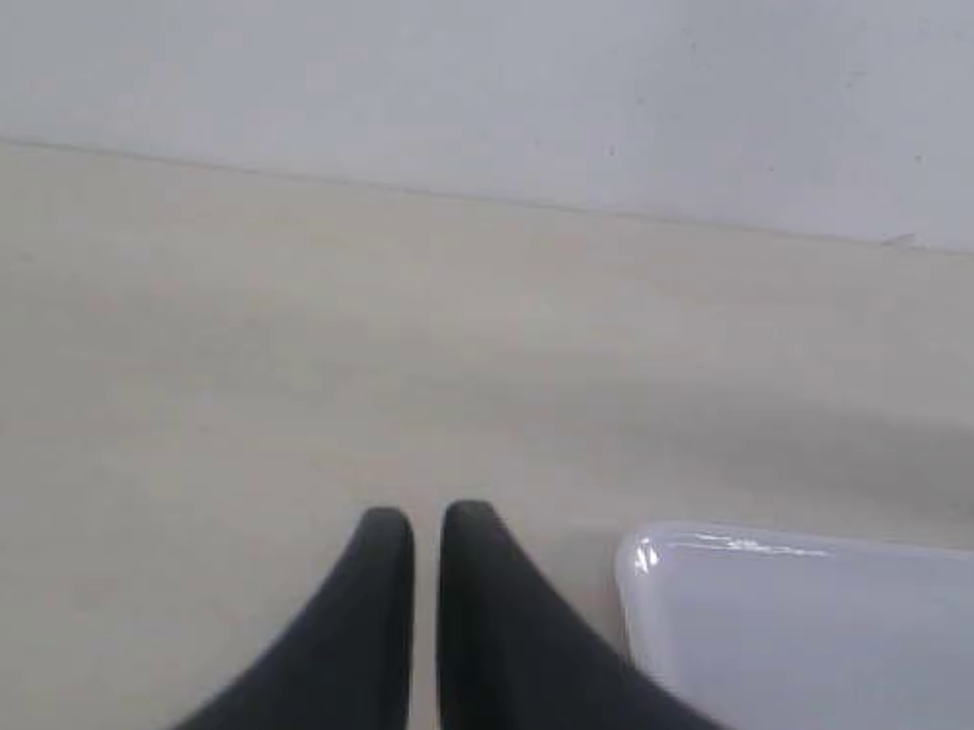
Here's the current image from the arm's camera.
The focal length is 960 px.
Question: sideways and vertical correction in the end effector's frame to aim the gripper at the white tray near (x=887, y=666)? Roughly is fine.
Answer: 17 centimeters to the right, then 16 centimeters down.

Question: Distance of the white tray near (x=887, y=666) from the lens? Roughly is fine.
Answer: 36 centimeters.

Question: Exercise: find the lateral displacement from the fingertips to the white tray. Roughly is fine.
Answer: 17 centimeters to the right.

